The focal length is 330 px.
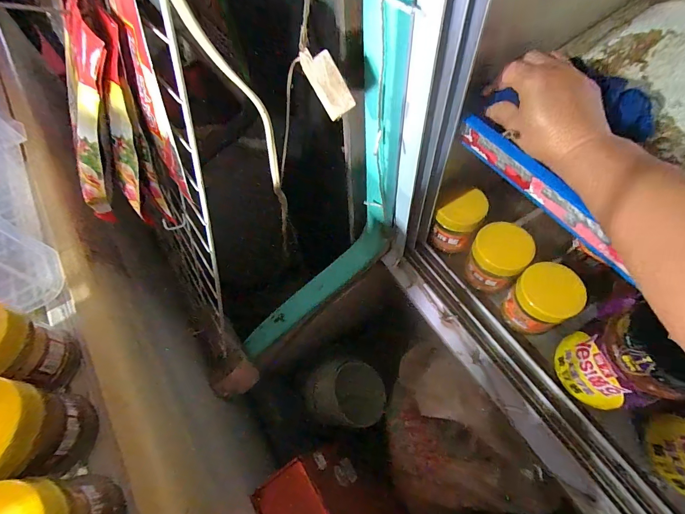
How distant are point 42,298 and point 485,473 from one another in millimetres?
637

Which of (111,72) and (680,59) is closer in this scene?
(111,72)

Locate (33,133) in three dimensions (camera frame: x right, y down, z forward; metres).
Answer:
(-0.444, -0.178, 0.476)

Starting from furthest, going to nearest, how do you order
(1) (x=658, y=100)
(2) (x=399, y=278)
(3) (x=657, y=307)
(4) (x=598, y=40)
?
(2) (x=399, y=278)
(4) (x=598, y=40)
(1) (x=658, y=100)
(3) (x=657, y=307)

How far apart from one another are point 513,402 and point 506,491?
7.54 inches

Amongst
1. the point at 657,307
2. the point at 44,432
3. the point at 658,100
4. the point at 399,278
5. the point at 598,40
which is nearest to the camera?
the point at 657,307

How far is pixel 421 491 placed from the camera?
1.828 feet

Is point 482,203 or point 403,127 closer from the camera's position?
point 403,127

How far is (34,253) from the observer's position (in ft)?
1.211

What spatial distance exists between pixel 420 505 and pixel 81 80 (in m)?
0.708

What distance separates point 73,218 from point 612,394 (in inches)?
25.04

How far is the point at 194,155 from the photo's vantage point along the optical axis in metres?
0.283

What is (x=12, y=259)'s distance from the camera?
371 mm

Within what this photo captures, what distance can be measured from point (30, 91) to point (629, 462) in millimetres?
1022

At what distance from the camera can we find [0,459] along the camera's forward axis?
211 millimetres

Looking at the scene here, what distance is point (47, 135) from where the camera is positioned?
1.610 ft

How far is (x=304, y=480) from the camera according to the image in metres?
0.382

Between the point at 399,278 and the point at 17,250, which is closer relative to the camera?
the point at 17,250

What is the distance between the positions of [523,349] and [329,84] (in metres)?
0.395

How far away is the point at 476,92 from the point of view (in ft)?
1.137

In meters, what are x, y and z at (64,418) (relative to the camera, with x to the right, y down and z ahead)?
(-0.211, 0.123, 0.253)

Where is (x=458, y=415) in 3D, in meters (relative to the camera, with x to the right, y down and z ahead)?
(0.155, 0.212, 0.449)

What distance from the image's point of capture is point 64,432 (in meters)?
0.253
